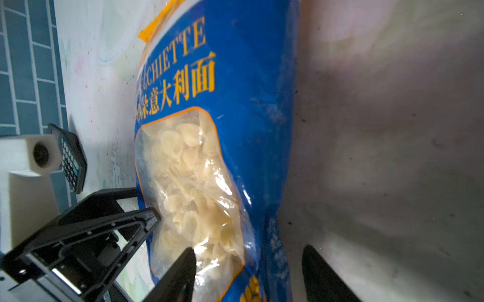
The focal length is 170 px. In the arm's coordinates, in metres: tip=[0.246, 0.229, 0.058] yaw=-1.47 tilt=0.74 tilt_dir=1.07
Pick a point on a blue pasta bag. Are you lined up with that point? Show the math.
Blue pasta bag: pixel (215, 89)
Where the gripper would land if lowered straight down: (279, 224)
Error right in the picture: about -0.008 m
Error up in the picture: about 0.082 m
Picture right, in the arm's axes = (cos(yaw), sin(yaw)) = (cos(-1.47), sin(-1.47)) = (0.101, -0.995)
Picture up, in the arm's axes = (-sin(yaw), cos(yaw)) = (0.995, 0.101)
Move = error right * picture right + error up * picture up = -0.008 * (0.101, -0.995) + 0.082 * (0.995, 0.101) = (0.081, 0.016) m
Goal = tip + move = (0.246, 0.229) + (0.081, 0.016) = (0.327, 0.245) m
Distance to move = sqrt(0.081^2 + 0.016^2) = 0.083 m
Lined up (within 0.02 m)? 0.083 >= 0.02, so no
